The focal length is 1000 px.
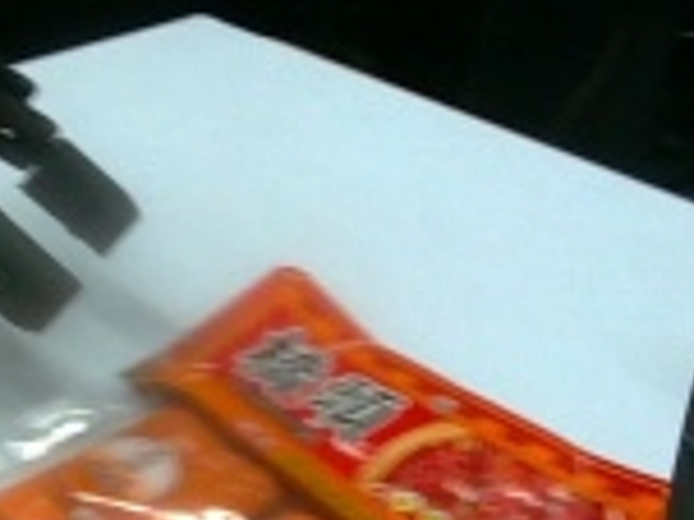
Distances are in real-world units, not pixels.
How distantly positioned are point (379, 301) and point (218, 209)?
0.369 feet

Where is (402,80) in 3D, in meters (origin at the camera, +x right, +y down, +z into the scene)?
(0.083, -0.295, 1.755)

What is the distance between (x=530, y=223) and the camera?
520 mm

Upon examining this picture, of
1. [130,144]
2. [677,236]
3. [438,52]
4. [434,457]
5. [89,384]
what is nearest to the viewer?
[434,457]

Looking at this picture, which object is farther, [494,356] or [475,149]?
[475,149]

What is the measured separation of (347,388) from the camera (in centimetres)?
37.2

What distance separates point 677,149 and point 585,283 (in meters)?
1.457

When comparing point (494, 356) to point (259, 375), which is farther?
point (494, 356)

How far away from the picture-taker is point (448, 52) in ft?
5.495

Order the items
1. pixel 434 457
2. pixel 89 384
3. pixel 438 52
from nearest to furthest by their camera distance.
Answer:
pixel 434 457 < pixel 89 384 < pixel 438 52

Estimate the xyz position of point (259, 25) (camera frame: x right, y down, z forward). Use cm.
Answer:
(-15.5, -39.6, 175.5)

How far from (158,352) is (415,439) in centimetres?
11.0

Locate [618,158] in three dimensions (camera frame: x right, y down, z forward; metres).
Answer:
(0.436, -0.161, 1.779)

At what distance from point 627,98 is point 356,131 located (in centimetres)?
120.7

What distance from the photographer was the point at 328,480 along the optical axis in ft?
1.070

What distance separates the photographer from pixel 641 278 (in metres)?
0.480

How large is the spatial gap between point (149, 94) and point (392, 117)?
154mm

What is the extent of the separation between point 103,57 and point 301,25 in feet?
3.575

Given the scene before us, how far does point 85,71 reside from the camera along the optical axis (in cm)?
66.6

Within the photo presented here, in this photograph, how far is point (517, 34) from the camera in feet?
5.373

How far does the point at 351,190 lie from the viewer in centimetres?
53.9

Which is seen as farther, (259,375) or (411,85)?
(411,85)

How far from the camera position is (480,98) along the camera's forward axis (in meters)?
1.683
